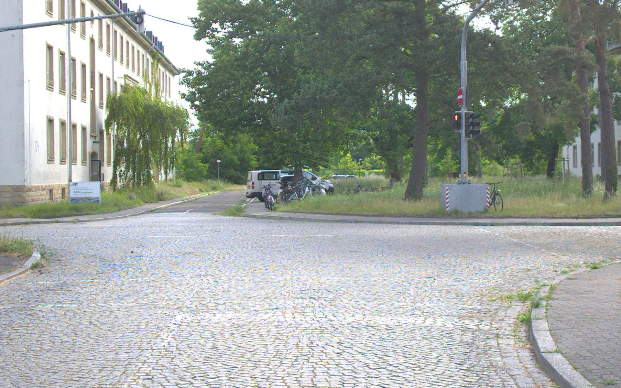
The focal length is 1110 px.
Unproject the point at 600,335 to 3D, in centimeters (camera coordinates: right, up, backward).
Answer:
(264, -130, -1003)

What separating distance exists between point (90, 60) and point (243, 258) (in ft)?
142

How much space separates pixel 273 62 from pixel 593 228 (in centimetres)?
2770

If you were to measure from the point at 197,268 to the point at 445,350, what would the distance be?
8313 millimetres

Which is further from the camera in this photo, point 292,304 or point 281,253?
point 281,253

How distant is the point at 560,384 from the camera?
8.26 meters

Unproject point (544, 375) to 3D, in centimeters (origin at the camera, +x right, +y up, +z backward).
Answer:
(183, -143, -859)

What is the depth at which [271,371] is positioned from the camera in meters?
8.52

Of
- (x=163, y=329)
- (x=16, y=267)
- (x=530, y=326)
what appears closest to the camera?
(x=163, y=329)

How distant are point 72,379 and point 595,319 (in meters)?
5.52

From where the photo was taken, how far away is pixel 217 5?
55.7m

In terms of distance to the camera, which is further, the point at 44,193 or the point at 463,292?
the point at 44,193

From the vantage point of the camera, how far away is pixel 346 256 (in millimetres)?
19815

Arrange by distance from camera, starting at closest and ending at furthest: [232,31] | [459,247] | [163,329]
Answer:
1. [163,329]
2. [459,247]
3. [232,31]

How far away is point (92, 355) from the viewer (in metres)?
9.29

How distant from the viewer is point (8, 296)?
14.4 meters

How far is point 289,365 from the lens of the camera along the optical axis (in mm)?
8845

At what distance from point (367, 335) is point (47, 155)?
41331 mm

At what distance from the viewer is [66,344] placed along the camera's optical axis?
1001cm

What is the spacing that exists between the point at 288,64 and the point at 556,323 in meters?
46.3

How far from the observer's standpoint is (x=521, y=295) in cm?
1456

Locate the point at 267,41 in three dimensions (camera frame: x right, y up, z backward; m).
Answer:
(-2.00, 7.20, -54.06)

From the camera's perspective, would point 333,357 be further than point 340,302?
No
